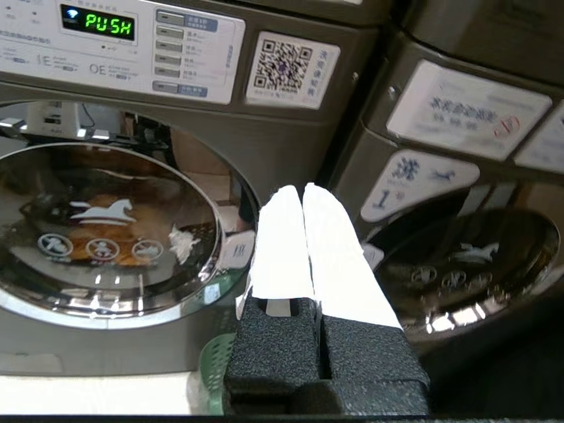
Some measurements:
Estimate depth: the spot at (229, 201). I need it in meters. 0.632
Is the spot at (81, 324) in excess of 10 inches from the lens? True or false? True
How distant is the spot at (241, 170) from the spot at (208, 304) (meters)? 0.388
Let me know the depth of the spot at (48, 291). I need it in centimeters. 72.4
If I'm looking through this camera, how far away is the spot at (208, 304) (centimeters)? 85.2
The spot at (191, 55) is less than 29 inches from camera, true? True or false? True
